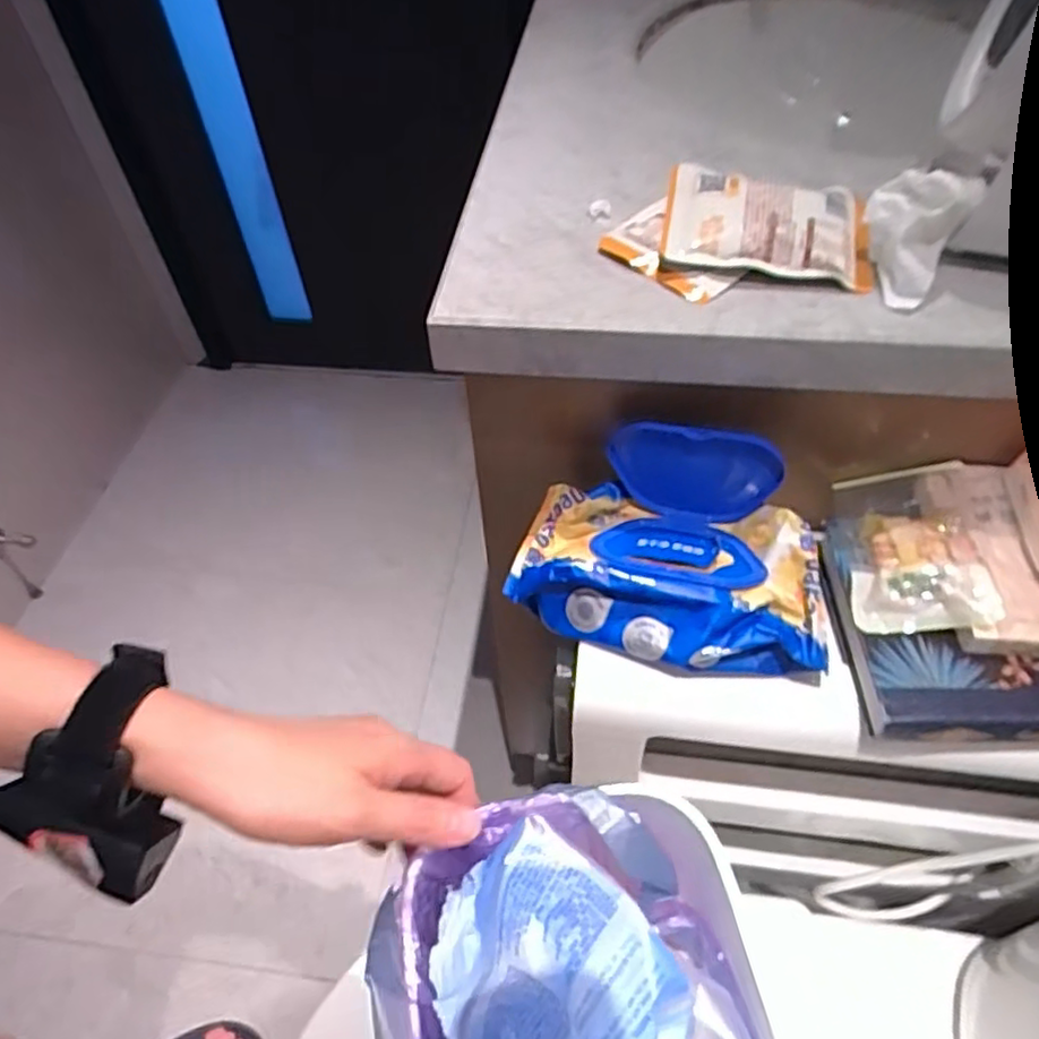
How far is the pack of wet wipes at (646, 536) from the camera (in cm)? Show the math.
Edges: (503, 584), (821, 584)
True span ≈ 20.4 cm
Span in pixels = 821 - 503 = 318 px
Focal length ≈ 710 px
Depth = focal length · true span / span in pixels = 710 · 20.4 / 318 = 45.5 cm
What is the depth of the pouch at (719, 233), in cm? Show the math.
Edges: (600, 237), (874, 283)
True span ≈ 17.1 cm
Span in pixels = √((874 - 600)² + (283 - 237)²) = 278 px
Depth = focal length · true span / span in pixels = 710 · 17.1 / 278 = 43.7 cm
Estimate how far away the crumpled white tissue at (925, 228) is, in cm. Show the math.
Edges: (963, 175), (887, 307)
True span ≈ 8.7 cm
Span in pixels = √((963 - 887)² + (307 - 175)²) = 152 px
Depth = focal length · true span / span in pixels = 710 · 8.7 / 152 = 40.6 cm
